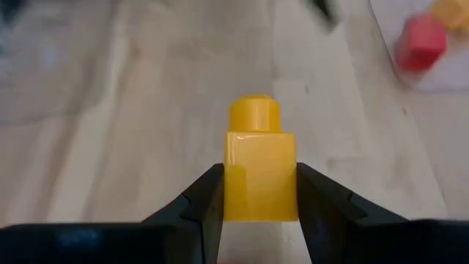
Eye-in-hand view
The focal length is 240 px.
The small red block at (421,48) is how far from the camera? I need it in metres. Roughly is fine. 0.24 metres.
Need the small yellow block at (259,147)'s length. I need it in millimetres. 54 millimetres.
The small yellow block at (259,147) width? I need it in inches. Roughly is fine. 1 inch.
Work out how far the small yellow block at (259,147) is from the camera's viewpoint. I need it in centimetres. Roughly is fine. 10 centimetres.
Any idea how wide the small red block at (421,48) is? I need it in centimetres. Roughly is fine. 4 centimetres.
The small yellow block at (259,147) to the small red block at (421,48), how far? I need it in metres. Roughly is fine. 0.24 metres.
